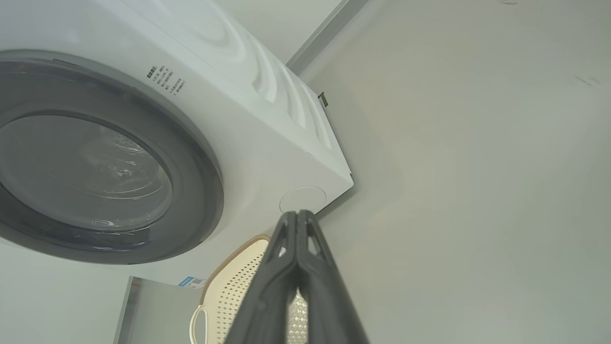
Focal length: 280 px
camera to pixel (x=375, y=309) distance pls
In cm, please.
50 centimeters

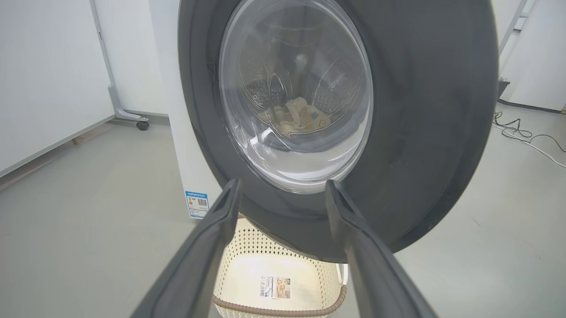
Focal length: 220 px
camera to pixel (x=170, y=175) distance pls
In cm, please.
90 centimeters

